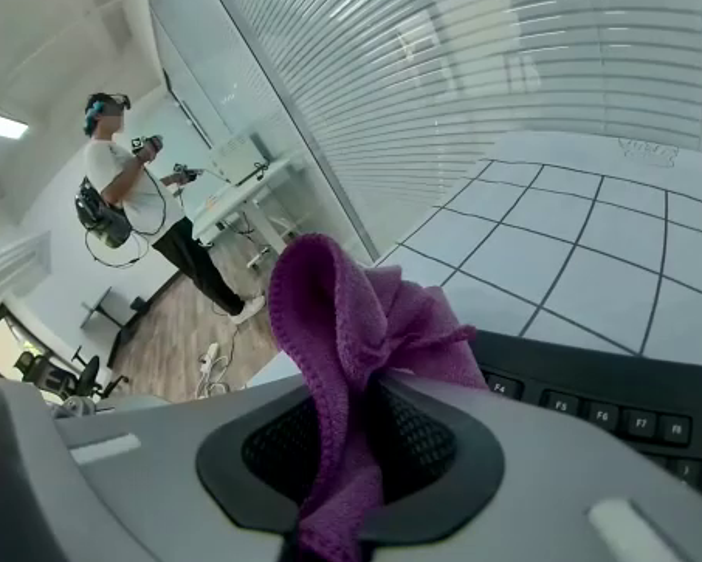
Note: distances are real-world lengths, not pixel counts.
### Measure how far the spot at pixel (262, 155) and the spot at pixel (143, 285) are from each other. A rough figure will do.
3.4 m.

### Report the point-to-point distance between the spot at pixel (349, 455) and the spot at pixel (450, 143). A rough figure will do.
0.6 m.

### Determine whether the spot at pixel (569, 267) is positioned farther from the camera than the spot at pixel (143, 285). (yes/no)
No.

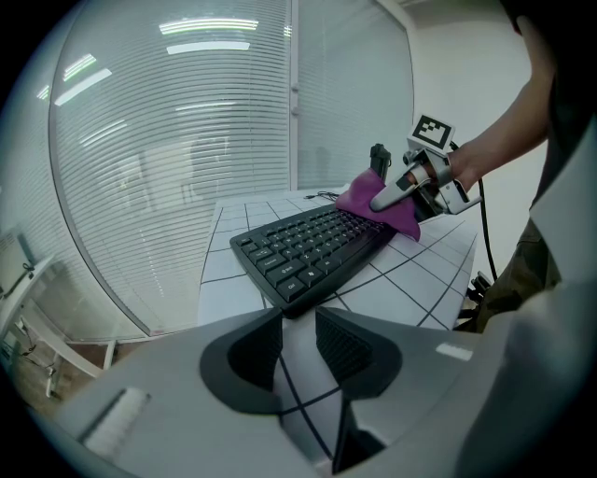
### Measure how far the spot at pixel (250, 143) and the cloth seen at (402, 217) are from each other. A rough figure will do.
0.6 m.

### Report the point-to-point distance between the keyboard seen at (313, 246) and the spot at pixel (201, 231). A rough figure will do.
0.6 m.

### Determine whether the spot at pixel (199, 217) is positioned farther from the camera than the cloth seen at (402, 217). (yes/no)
Yes.

